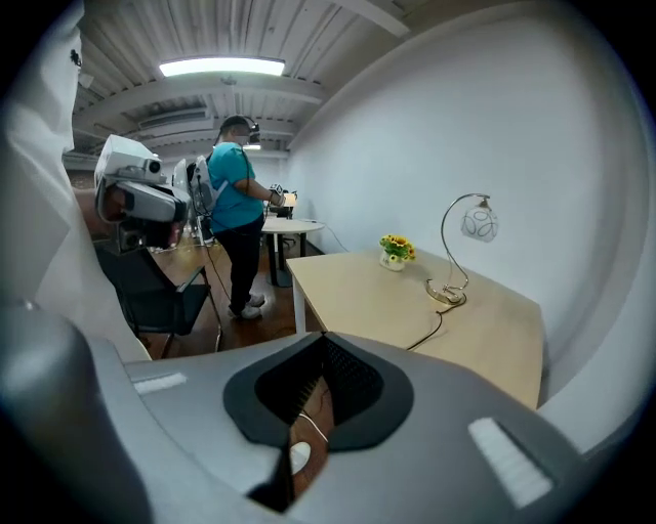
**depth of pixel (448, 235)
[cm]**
89.4

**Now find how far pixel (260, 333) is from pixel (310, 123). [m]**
3.382

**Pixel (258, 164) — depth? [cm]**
429.0

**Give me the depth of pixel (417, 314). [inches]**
16.6

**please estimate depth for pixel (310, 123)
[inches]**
92.3

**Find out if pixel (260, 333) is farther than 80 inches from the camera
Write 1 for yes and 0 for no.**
0

